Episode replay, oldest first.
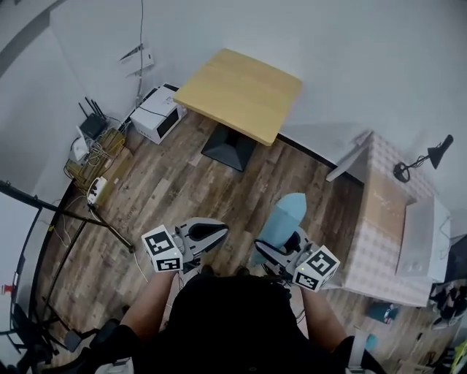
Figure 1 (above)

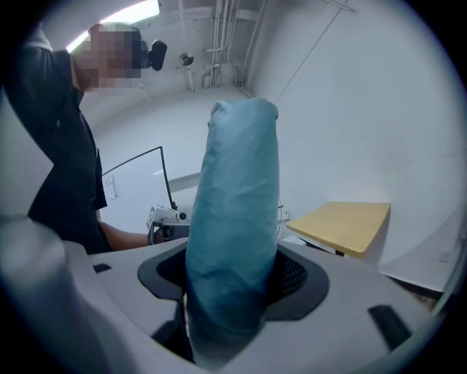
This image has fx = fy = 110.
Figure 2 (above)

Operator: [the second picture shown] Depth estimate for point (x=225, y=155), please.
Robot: ~0.08 m
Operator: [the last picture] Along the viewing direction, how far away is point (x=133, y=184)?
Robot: ~0.92 m
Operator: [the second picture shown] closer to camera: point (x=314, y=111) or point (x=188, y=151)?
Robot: point (x=314, y=111)
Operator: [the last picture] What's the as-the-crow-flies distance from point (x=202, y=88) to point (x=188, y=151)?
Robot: ~1.26 m
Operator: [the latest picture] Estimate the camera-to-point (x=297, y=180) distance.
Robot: ~1.38 m
